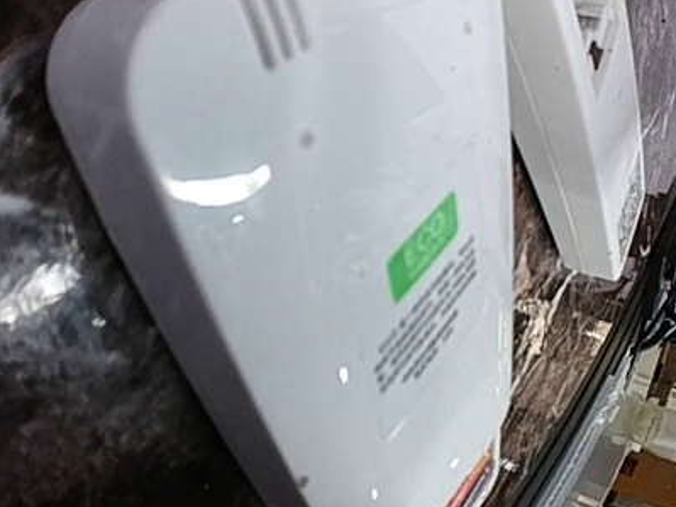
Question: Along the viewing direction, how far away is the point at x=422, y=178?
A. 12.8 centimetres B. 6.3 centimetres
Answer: B

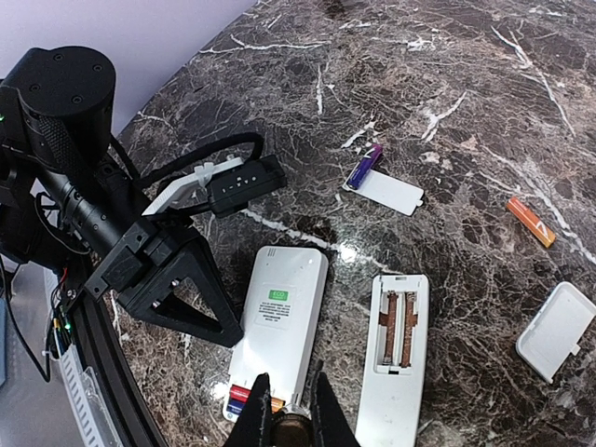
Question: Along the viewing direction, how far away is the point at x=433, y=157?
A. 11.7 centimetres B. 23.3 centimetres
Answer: B

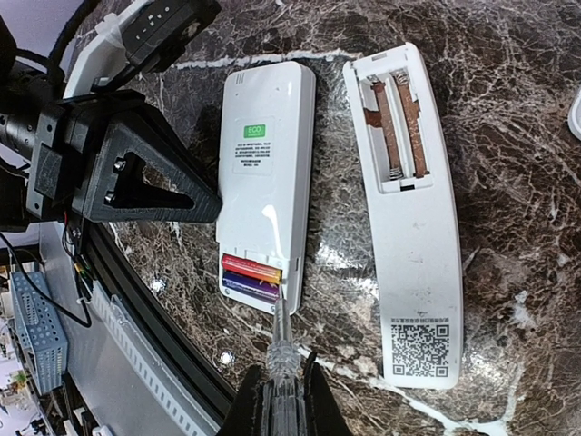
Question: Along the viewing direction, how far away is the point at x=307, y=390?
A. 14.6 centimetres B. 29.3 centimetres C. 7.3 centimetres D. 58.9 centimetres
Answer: C

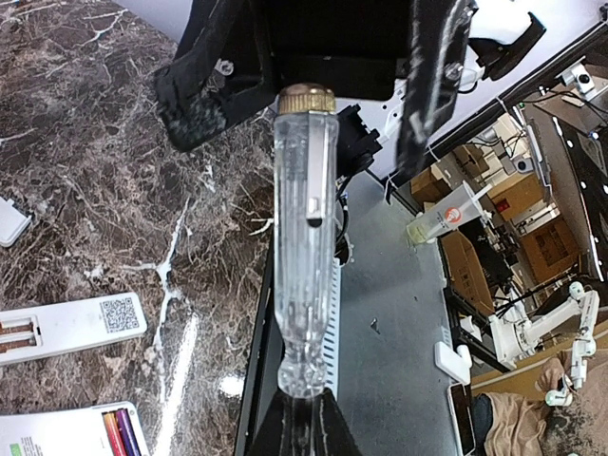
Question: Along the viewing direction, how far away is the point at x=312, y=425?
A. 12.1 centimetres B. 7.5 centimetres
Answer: B

